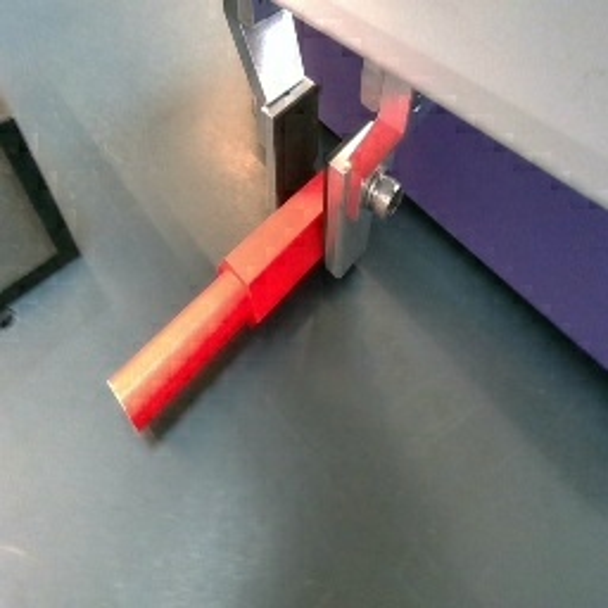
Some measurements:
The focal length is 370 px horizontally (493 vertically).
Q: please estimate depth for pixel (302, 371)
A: 0.131 m from the camera.
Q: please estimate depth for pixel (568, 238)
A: 0.122 m from the camera.
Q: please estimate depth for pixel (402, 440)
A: 0.122 m from the camera.
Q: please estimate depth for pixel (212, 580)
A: 0.102 m from the camera.
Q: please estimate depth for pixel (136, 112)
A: 0.190 m from the camera.
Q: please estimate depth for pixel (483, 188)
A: 0.137 m from the camera.
